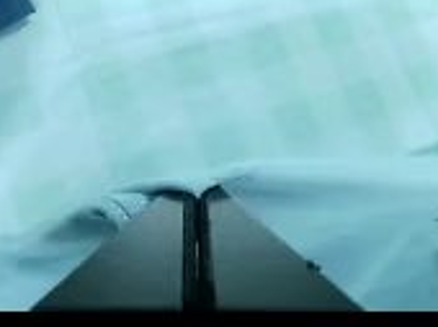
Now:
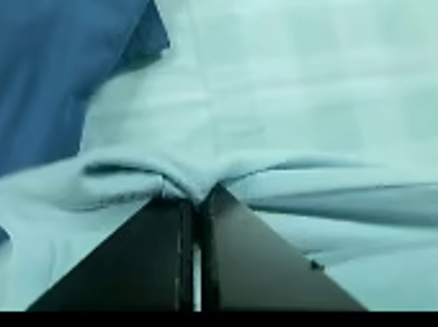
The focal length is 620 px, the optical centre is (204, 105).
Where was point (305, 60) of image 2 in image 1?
[158, 13]
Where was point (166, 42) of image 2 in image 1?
[30, 8]
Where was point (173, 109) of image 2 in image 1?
[44, 67]
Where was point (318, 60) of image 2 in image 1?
[170, 12]
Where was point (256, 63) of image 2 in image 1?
[114, 19]
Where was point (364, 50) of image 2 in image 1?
[210, 0]
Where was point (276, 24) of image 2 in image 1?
out of view
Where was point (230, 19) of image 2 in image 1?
out of view
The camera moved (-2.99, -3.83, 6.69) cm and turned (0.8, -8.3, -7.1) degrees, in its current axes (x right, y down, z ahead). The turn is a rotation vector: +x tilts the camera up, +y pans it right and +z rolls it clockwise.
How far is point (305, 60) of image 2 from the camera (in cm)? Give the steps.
Match in image 1: (158, 13)
Lens distortion: small
Corrected for the turn = (158, 13) rotated by (-0.8, 8.3, 7.1) degrees = (259, 22)
Disparity in x = 259 - 305 = -46 px
Pixels from centre = 259 - 204 = 55 px
Depth = (focal length * move right - pixels from centre * move ahead) / disparity = (620 * (-2.99) - 55 * 6.69) / (-46) = (-1853.8 - 367.95) / (-46) = -2221.75 / (-46) = 48.3 cm
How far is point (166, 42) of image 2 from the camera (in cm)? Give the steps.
Match in image 1: (30, 8)
Lens distortion: small
Corrected for the turn = (30, 8) rotated by (-0.8, 8.3, 7.1) degrees = (136, 5)
Disparity in y = 5 - 42 = -37 px
Pixels from centre = 5 - 105 = -100 px
Depth = (focal length * move down - pixels from centre * move ahead) / disparity = (620 * (-3.83) - (-100) * 6.69) / (-37) = (-2374.6 - (-669)) / (-37) = -1705.6 / (-37) = 46.1 cm
